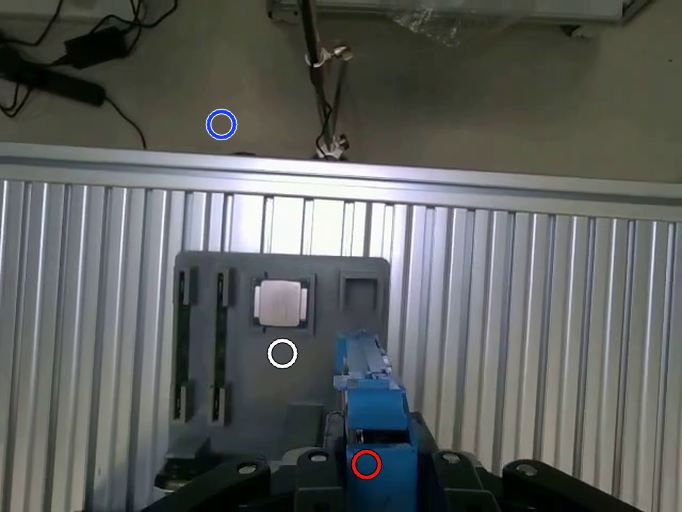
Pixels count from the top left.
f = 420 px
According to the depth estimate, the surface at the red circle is 115 millimetres from the camera.
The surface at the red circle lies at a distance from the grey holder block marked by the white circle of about 293 millimetres.
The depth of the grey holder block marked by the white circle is 399 millimetres.
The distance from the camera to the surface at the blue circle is 1250 millimetres.
